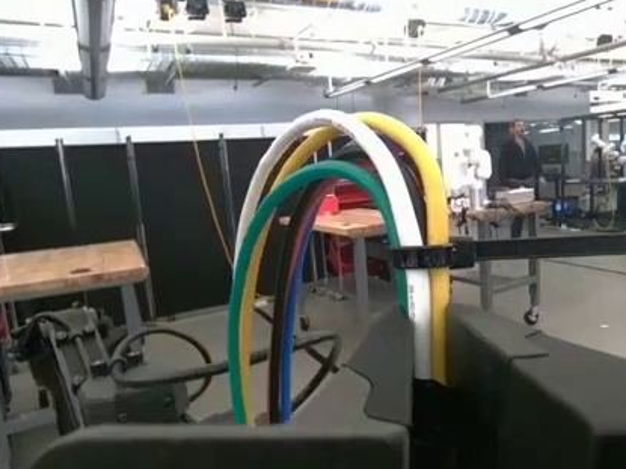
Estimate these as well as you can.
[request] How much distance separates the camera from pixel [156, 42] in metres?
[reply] 4.79
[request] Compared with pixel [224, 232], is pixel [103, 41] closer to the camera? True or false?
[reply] True.
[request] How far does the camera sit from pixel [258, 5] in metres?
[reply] 4.62
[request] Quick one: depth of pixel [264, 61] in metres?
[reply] 5.25
